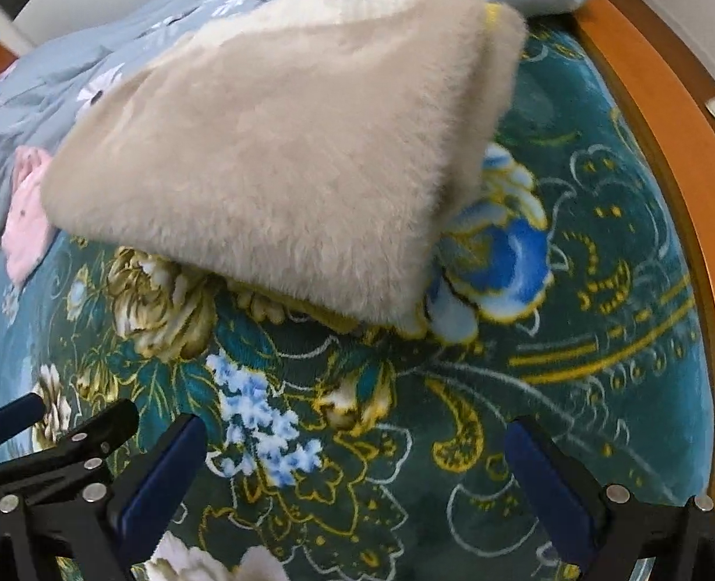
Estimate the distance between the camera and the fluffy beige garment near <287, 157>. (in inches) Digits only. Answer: 5.0
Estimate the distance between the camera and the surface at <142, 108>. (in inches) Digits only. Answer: 7.1
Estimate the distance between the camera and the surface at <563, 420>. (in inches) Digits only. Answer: 7.6
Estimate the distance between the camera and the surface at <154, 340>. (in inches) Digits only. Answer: 13.0
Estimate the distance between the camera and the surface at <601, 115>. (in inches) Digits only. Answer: 9.9
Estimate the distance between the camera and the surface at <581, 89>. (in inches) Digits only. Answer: 10.4
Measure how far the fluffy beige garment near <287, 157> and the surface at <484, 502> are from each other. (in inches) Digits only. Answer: 9.1
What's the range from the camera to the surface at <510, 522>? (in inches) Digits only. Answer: 7.4
